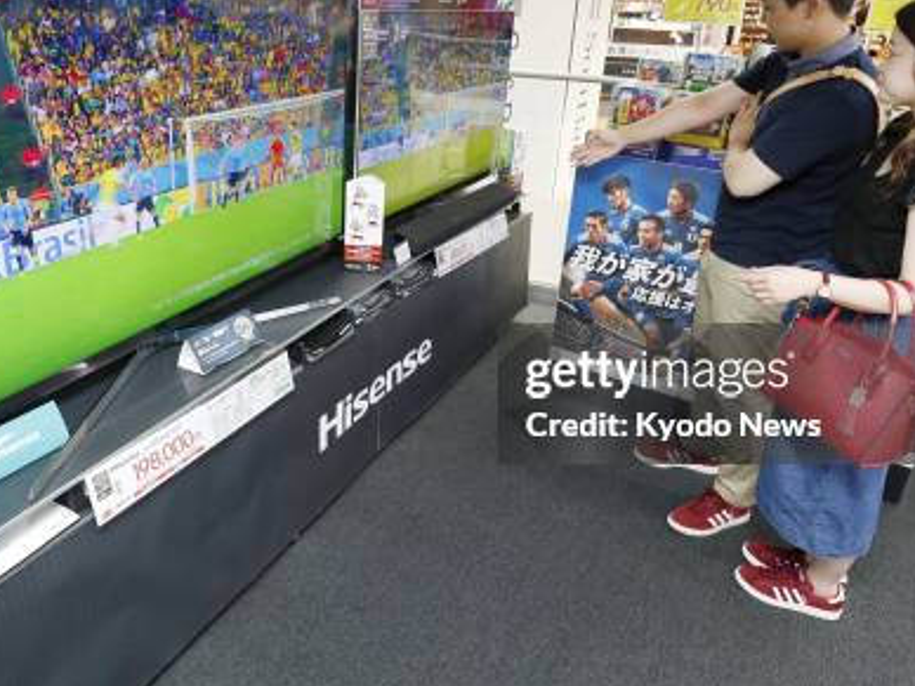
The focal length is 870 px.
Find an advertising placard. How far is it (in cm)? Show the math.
Location: (635, 255)
Edges: (607, 350), (661, 163)
Size in the image = √((661 − 607)² + (350 − 163)²) = 195 px
Physical size ≈ 63.7 cm
Distance = focal length × physical size ÷ size in the image = 870 × 63.7 ÷ 195 = 284.2 cm
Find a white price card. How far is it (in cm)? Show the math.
Location: (182, 442)
Edges: (93, 503), (291, 366)
Size in the image = √((291 − 93)² + (503 − 366)²) = 241 px
Physical size ≈ 46.9 cm
Distance = focal length × physical size ÷ size in the image = 870 × 46.9 ÷ 241 = 169.3 cm
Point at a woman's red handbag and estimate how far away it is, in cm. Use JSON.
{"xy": [854, 383], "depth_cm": 171.5}
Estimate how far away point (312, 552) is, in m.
2.24
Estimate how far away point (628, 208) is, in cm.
281.3
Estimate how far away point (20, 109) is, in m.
1.52
